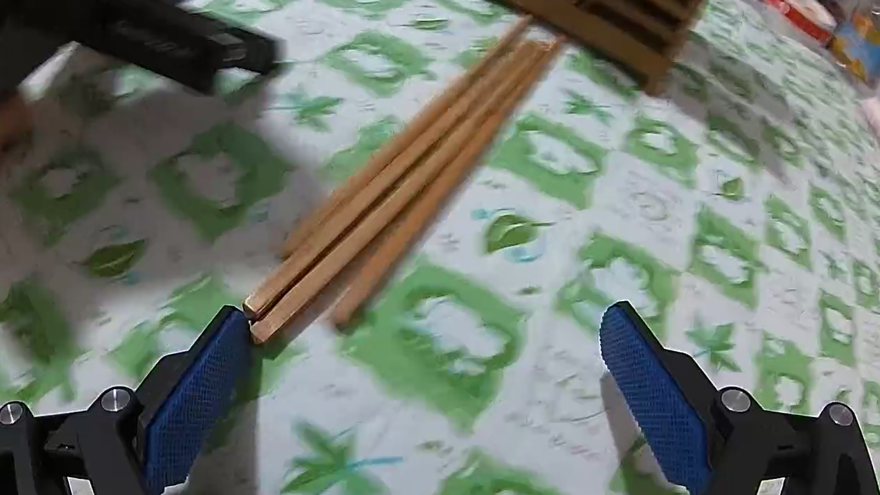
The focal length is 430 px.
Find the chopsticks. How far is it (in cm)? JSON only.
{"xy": [417, 166], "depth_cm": 16.3}
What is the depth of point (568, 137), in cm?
18.9
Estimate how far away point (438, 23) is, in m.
0.233
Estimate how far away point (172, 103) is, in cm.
16.2
